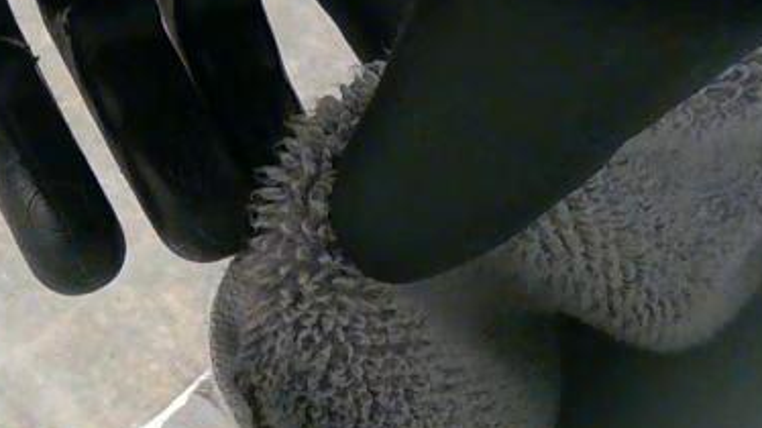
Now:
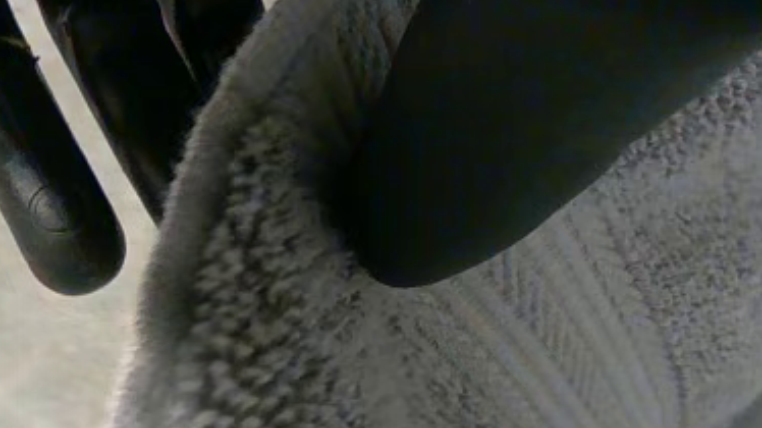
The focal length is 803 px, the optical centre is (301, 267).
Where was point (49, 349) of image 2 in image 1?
[80, 316]
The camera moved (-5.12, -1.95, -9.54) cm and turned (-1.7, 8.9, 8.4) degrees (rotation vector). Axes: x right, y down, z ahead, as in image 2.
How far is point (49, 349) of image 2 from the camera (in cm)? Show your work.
In image 1: (80, 316)
Lens distortion: small
Corrected for the turn = (80, 316) rotated by (1.7, -8.9, -8.4) degrees = (-52, 337)
Parallax in x = -52 - 49 = -101 px
Pixels from centre = -52 - 301 = -353 px
Depth = (focal length * move right - pixels from centre * move ahead) / parallax = (803 * (-5.12) - (-353) * (-9.54)) / (-101) = (-4111.36 - 3367.62) / (-101) = -7478.98 / (-101) = 74.0 cm
